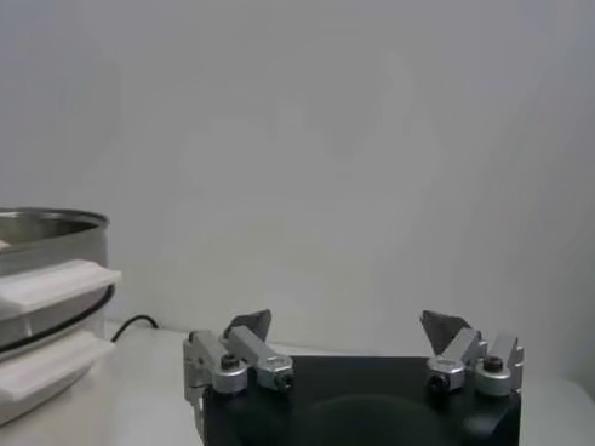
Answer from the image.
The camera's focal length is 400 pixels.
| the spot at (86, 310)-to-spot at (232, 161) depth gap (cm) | 24 |
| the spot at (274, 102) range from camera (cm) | 57 |
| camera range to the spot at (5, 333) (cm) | 29 |
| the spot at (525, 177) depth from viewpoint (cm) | 50 |
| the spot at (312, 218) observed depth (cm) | 58 |
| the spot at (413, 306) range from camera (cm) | 56 |
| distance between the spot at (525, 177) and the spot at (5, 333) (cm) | 56 |
